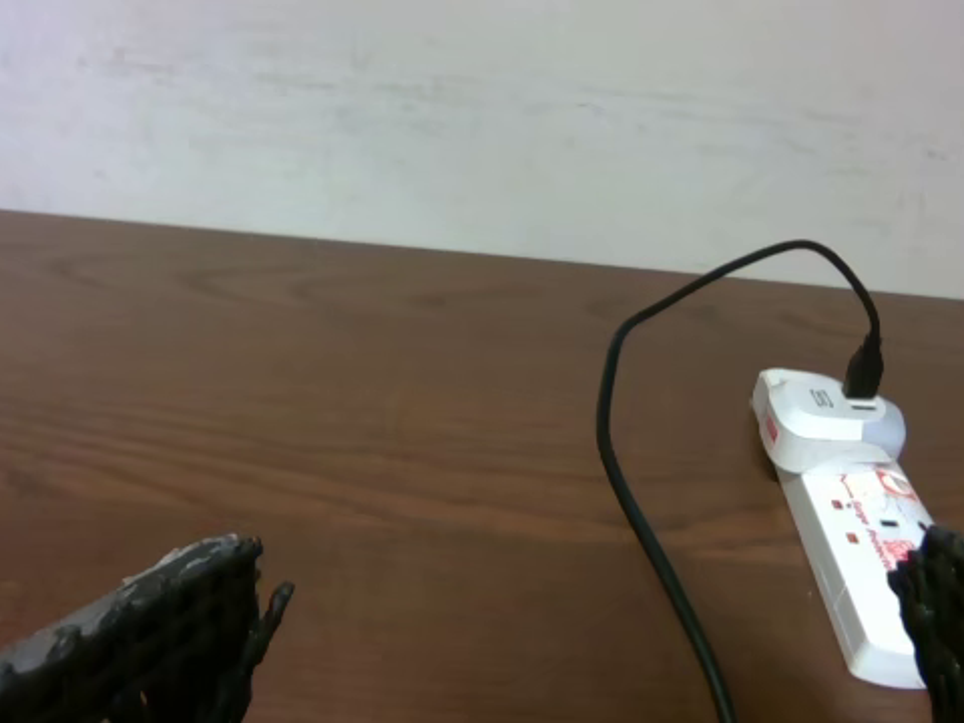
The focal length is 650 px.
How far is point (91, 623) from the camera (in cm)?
6.7
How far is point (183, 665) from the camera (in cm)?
7.6
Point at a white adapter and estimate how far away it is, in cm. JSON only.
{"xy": [830, 434], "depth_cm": 32.9}
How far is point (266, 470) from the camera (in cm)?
34.2
